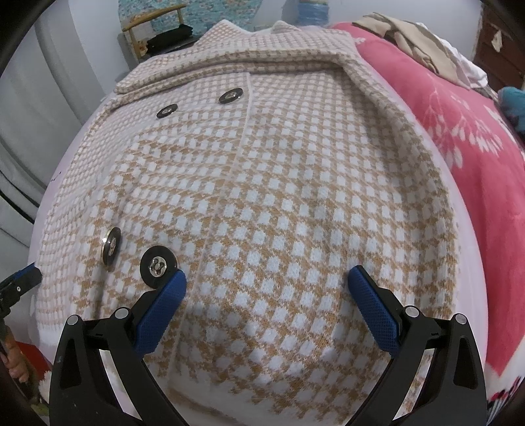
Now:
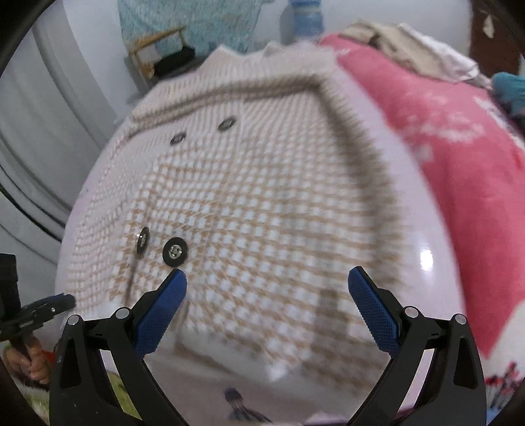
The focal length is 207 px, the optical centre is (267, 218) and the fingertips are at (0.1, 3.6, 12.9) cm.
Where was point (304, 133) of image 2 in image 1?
[329, 116]
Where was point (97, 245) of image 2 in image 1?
[63, 243]
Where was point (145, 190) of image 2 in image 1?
[117, 175]
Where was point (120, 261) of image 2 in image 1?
[82, 277]
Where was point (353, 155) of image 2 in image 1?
[389, 145]
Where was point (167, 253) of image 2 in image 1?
[147, 268]
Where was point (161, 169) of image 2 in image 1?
[142, 146]
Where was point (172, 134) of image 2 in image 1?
[161, 106]
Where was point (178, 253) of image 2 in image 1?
[162, 268]
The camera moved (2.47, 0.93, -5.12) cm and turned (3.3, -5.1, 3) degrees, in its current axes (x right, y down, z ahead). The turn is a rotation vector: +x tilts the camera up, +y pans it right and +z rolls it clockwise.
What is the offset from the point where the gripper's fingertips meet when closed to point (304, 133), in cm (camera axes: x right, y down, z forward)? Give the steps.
Match in image 1: (329, 116)
Lens distortion: too large to triangulate
Estimated depth ≈ 21.7 cm
Right of the camera ≈ 4.1 cm
Down from the camera ≈ -9.6 cm
From the fingertips = (right, down, depth) − fingertips = (4.1, -9.6, 21.7) − (0.1, 3.6, 12.9) = (4.0, -13.2, 8.8) cm
Is that point where the fingertips would close? no
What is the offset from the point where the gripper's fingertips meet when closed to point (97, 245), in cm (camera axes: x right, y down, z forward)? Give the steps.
Match in image 1: (63, 243)
Lens distortion: too large to triangulate
Estimated depth ≈ 18.5 cm
Right of the camera ≈ -20.7 cm
Down from the camera ≈ 3.3 cm
From the fingertips = (right, down, depth) − fingertips = (-20.7, 3.3, 18.5) − (0.1, 3.6, 12.9) = (-20.8, -0.3, 5.6) cm
Is that point where the fingertips would close? no
